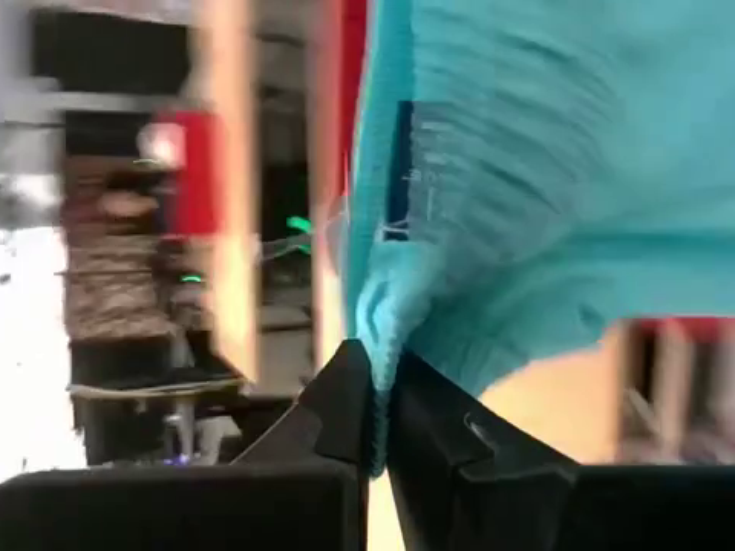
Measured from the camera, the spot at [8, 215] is 2.6m away.
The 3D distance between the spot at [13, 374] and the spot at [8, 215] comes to 0.9m.
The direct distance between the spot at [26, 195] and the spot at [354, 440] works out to 3.3m.
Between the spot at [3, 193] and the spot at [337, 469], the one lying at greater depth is the spot at [3, 193].
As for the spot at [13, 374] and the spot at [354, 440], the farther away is the spot at [13, 374].
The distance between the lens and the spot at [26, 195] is 2.6m.
